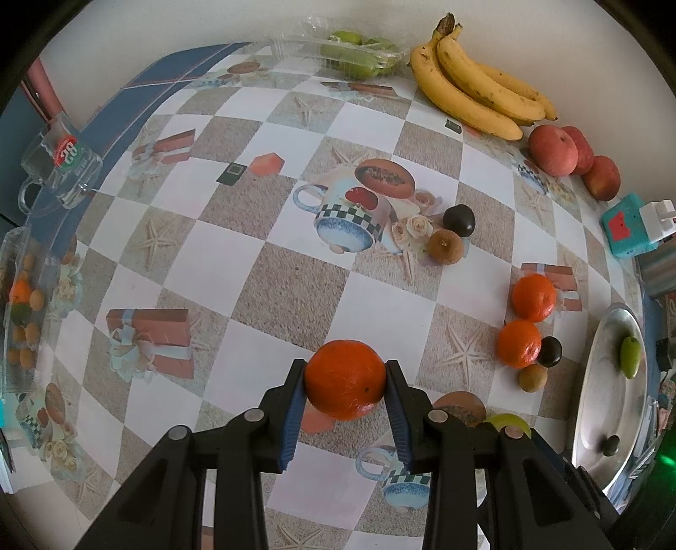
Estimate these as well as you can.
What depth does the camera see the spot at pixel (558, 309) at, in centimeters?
19.2 cm
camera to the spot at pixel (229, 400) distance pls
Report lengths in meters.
0.155 m
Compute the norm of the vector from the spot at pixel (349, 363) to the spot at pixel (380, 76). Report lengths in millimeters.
362 mm
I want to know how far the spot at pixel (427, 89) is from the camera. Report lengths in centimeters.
22.3 cm
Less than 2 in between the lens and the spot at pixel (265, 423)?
no
